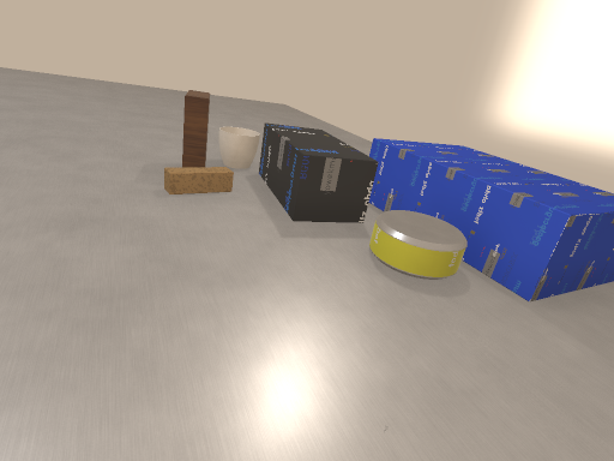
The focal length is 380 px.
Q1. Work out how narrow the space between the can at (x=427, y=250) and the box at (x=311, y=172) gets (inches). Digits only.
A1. 1.6

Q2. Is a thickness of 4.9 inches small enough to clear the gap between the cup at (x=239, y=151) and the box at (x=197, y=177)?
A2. no

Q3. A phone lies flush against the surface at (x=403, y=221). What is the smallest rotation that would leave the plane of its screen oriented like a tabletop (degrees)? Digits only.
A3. 0

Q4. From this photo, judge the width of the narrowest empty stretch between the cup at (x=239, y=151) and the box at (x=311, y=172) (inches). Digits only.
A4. 0.6

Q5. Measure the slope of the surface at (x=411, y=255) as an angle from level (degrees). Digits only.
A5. 90

